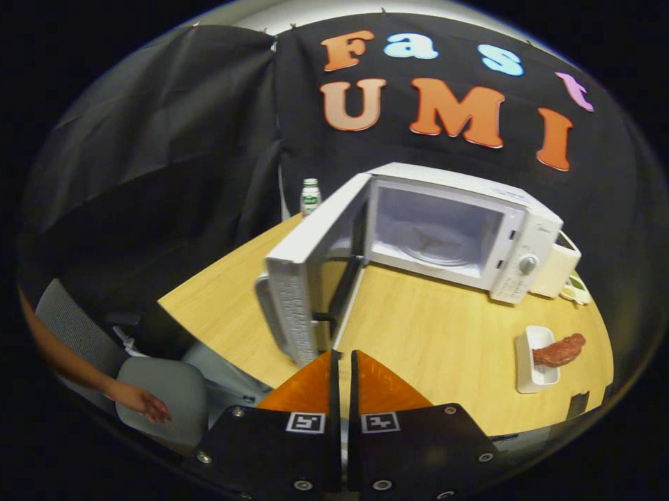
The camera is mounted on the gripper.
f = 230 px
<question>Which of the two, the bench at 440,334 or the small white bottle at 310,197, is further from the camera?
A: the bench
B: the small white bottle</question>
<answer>B</answer>
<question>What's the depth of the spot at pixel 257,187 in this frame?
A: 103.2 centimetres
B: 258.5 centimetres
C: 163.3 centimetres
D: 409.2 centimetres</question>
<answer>A</answer>
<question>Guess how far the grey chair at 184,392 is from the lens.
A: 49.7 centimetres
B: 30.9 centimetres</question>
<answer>A</answer>
